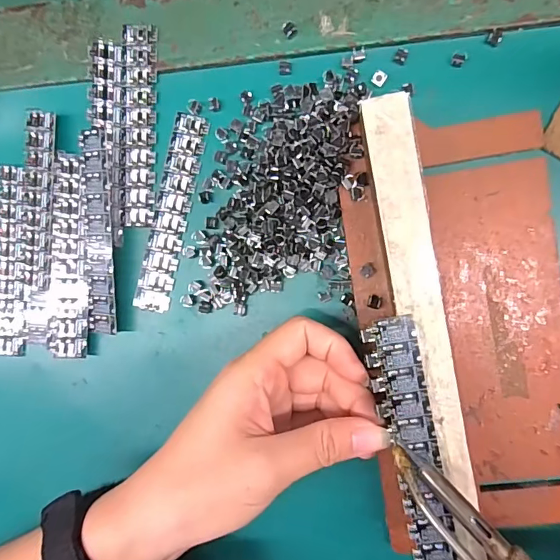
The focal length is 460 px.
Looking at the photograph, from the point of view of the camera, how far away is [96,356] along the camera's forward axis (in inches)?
10.34

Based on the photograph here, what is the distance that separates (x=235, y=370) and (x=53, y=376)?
0.415 ft

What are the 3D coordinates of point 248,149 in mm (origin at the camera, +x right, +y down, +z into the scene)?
(-17, -69, 243)

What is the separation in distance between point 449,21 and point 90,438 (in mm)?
294

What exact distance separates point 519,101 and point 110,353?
25.5 cm

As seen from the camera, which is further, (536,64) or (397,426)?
(536,64)

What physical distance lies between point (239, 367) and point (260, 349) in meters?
0.012

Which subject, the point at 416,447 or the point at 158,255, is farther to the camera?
the point at 158,255

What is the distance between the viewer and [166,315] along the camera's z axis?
255 mm

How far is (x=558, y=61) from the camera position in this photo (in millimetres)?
223

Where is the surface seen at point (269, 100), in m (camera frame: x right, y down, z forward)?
(-0.005, -0.095, 0.241)

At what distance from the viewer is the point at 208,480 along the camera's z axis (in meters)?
0.181

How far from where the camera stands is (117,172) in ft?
0.833

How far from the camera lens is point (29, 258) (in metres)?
0.257

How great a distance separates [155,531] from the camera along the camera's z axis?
0.184m

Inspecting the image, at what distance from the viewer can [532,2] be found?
0.224 metres

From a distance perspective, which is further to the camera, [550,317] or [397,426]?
[550,317]

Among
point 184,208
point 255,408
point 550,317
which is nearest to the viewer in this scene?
point 255,408

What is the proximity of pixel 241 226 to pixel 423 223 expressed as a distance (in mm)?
94

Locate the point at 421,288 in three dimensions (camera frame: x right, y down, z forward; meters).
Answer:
(0.062, 0.004, 0.199)

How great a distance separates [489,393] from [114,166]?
231 mm

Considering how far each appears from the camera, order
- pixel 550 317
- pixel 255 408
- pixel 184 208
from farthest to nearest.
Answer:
pixel 184 208 > pixel 550 317 > pixel 255 408

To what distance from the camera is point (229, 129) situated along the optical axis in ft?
0.801
